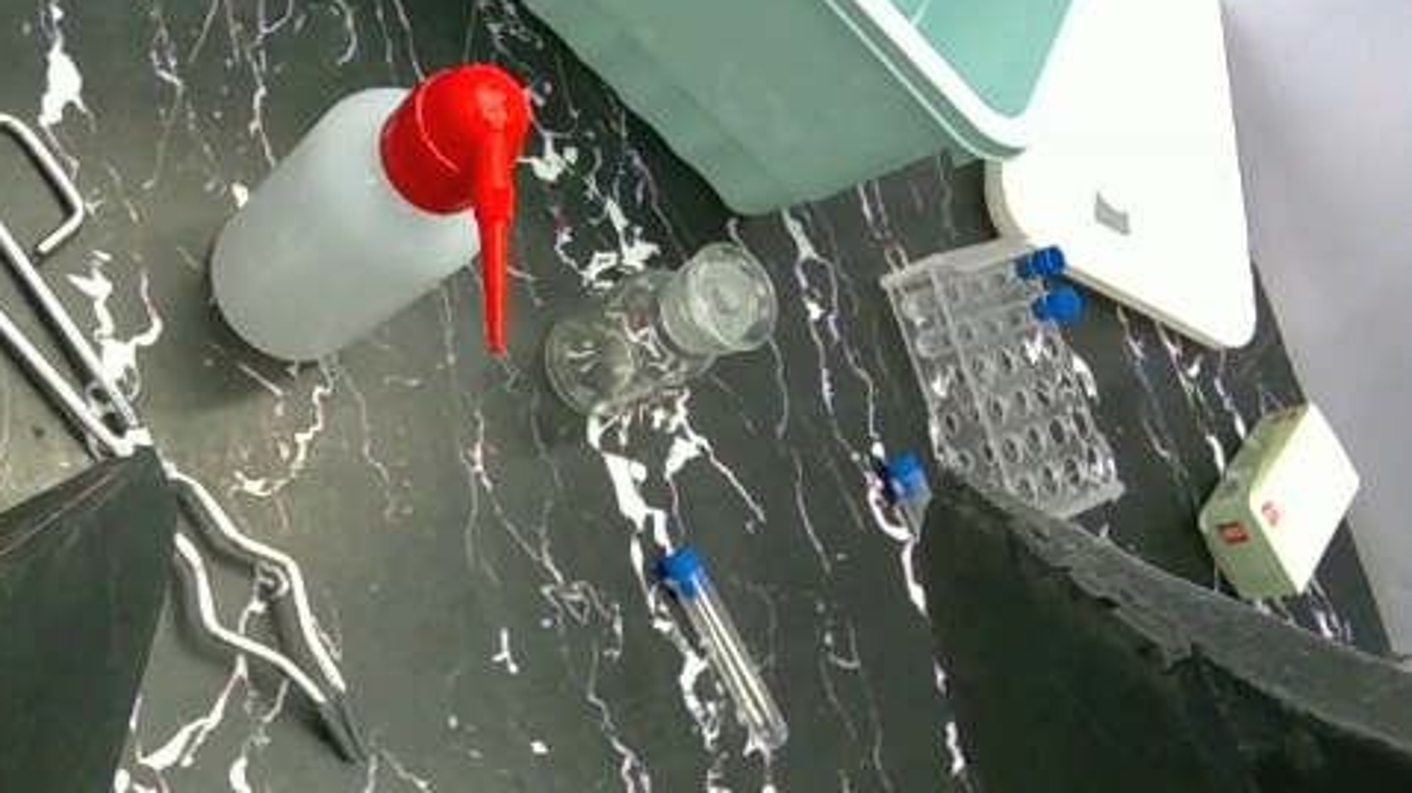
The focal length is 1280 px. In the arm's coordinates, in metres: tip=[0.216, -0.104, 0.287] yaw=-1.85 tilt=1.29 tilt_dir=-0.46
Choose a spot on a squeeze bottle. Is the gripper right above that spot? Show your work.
Squeeze bottle: at (381, 201)
Going straight down, the gripper lands at: (29, 652)
Offset right in the picture: about 0.054 m
Offset up in the picture: about 0.114 m
Picture right, in the arm's axes = (cos(yaw), sin(yaw)) = (cos(-1.85), sin(-1.85)) = (-0.276, -0.961)
Picture up, in the arm's axes = (-sin(yaw), cos(yaw)) = (0.961, -0.276)
Move = offset right * picture right + offset up * picture up = 0.054 * (-0.276, -0.961) + 0.114 * (0.961, -0.276) = (0.095, -0.083) m
New position = tip + move = (0.216, -0.104) + (0.095, -0.083) = (0.311, -0.187) m
Distance to move = sqrt(0.095^2 + (-0.083)^2) = 0.126 m
Lined up (within 0.02 m)? 0.126 >= 0.02, so no
